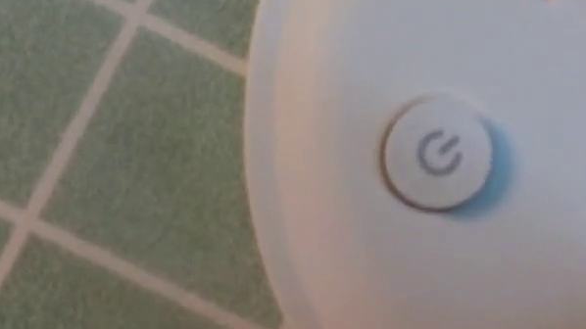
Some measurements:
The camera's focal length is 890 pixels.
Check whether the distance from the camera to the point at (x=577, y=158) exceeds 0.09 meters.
yes
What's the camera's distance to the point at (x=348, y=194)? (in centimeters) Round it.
Close to 12 centimeters.
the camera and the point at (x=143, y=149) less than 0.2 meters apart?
yes
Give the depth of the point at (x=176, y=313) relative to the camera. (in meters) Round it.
Estimated at 0.15 meters.
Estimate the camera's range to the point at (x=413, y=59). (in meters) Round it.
0.12 meters.
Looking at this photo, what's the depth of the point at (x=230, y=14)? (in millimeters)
The camera is 155 millimeters from the point at (x=230, y=14).
